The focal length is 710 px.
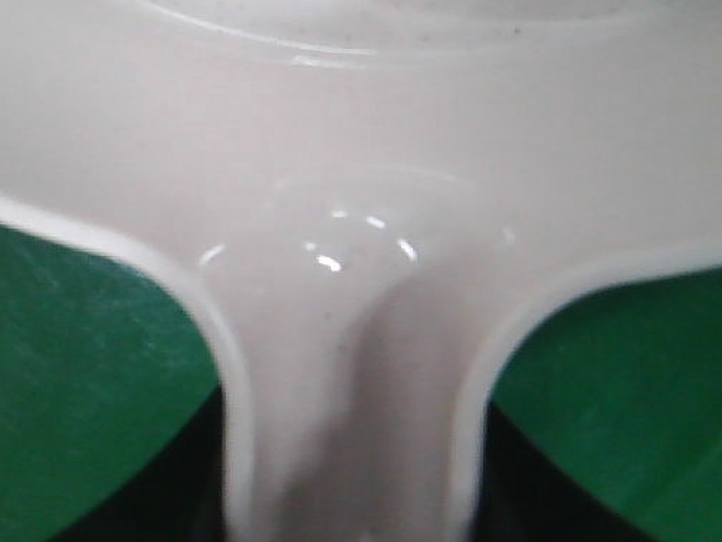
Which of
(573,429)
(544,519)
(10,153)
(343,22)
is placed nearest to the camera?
(544,519)

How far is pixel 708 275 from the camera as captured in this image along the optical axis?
0.494 ft

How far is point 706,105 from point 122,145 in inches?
3.50

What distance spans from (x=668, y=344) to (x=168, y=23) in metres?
0.124

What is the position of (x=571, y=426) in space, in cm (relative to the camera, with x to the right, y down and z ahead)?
(5.0, 3.7, 17.2)

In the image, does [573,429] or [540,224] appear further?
[573,429]

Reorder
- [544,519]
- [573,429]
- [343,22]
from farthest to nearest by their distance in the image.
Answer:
[573,429] > [343,22] > [544,519]

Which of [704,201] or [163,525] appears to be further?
[704,201]

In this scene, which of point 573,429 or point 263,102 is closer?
point 263,102

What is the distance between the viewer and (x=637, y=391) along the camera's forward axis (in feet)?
0.549

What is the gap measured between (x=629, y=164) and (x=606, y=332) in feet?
0.199

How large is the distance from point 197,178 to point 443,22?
0.164 feet

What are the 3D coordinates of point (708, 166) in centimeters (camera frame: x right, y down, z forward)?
(5.0, -1.5, 10.5)

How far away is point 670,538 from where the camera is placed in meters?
0.181

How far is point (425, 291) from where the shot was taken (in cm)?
10.4

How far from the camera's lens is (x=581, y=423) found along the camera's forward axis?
172 mm

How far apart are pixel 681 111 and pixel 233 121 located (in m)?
0.070

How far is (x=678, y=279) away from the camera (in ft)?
0.493

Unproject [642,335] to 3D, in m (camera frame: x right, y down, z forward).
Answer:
(0.062, 0.014, 0.160)

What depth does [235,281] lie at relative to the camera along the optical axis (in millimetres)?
108

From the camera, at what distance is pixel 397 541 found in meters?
0.071

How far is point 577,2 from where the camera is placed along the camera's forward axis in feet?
0.388

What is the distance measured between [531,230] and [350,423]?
0.042 metres
